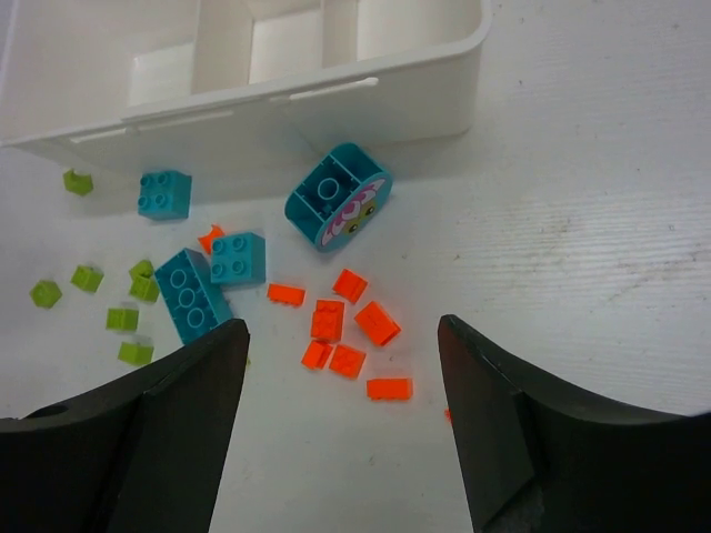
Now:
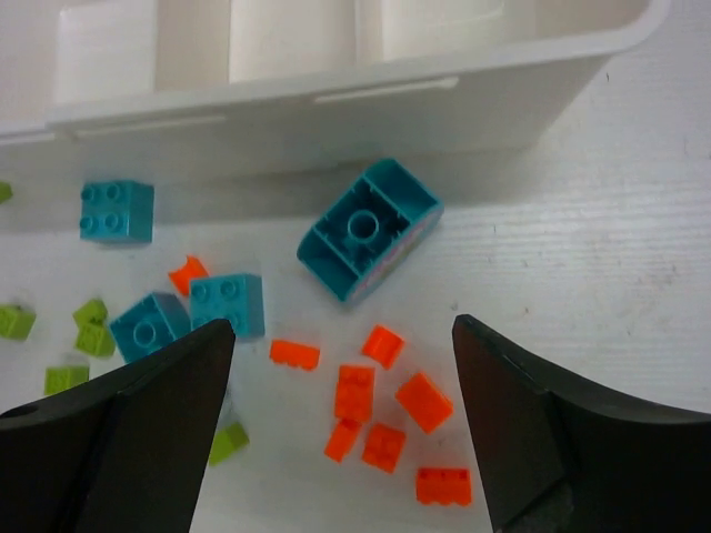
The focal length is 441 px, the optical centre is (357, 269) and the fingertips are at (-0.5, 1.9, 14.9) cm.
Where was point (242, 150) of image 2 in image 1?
[249, 140]
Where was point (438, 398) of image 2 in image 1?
[387, 321]
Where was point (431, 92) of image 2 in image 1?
[362, 90]
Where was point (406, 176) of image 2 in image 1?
[361, 153]
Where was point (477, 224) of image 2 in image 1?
[422, 194]
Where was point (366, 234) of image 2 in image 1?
[330, 194]
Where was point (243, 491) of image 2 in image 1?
[246, 400]
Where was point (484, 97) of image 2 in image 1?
[399, 90]
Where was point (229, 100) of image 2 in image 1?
[235, 97]
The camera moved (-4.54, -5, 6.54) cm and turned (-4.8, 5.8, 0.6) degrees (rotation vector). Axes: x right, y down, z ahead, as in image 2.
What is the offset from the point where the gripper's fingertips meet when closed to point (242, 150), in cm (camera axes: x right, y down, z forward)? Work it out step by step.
Same point in image 1: (249, 140)
Lens distortion: small
With the camera's turn undone = (249, 140) rotated by (4.8, -5.8, -0.6) degrees = (195, 95)
Parallax in y = 95 - 150 = -55 px
Pixels from centre = 95 - 269 = -174 px
Depth = (focal length × move down - pixels from centre × move ahead) / parallax = (441 × (-5) - (-174) × 6.54) / (-55) = (-2205 - (-1137.96)) / (-55) = -1067.04 / (-55) = 19.4 cm
Right of the camera = (x - centre x) × depth / focal length = (242 - 357) × 19.4 / 441 = -5.1 cm
Down from the camera = (y - centre y) × depth / focal length = (150 - 269) × 19.4 / 441 = -5.2 cm
Offset = (right, down, depth) - fingertips = (-5.1, -5.2, 19.4) - (-0.5, 1.9, 14.9) = (-4.6, -7.1, 4.5) cm
Is that point where the fingertips would close? no
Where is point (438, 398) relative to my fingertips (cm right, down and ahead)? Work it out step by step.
Same point in image 1: (387, 321)
Lens distortion: small
With the camera's turn undone = (387, 321) rotated by (4.8, -5.8, -0.6) degrees = (343, 284)
Parallax in y = 284 - 398 = -114 px
Pixels from centre = 284 - 269 = 15 px
Depth = (focal length × move down - pixels from centre × move ahead) / parallax = (441 × (-5) - 15 × 6.54) / (-114) = (-2205 - 98.1) / (-114) = -2303.1 / (-114) = 20.2 cm
Right of the camera = (x - centre x) × depth / focal length = (438 - 357) × 20.2 / 441 = 3.7 cm
Down from the camera = (y - centre y) × depth / focal length = (398 - 269) × 20.2 / 441 = 5.9 cm
Offset = (right, down, depth) - fingertips = (3.7, 5.9, 20.2) - (-0.5, 1.9, 14.9) = (4.2, 4.0, 5.3) cm
Is that point where the fingertips would close? no
